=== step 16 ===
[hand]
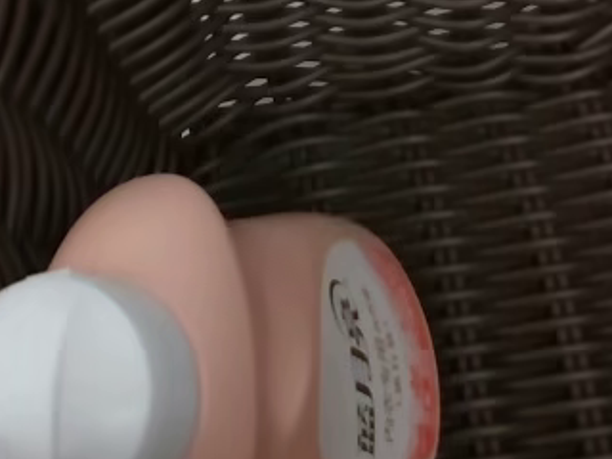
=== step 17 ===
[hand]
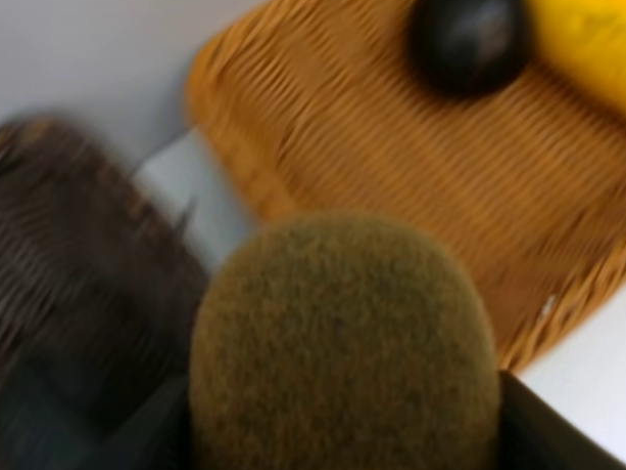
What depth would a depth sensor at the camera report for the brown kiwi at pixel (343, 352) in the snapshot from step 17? Approx. 91 millimetres.
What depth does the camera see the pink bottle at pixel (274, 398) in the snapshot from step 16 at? Approx. 165 millimetres.
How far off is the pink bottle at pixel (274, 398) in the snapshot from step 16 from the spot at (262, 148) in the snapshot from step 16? Approx. 99 millimetres.
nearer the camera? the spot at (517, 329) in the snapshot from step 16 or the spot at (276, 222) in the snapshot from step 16 The spot at (276, 222) in the snapshot from step 16.
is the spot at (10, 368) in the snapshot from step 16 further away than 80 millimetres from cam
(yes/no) Yes.
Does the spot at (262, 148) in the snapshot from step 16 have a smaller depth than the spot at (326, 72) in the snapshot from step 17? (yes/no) Yes.
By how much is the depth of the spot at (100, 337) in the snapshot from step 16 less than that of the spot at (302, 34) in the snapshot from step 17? 212 millimetres.
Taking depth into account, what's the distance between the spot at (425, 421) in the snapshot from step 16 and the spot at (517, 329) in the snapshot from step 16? Approx. 43 millimetres.
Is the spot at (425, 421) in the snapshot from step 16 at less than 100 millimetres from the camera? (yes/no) No.
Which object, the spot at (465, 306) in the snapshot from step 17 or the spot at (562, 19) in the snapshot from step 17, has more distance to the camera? The spot at (562, 19) in the snapshot from step 17.
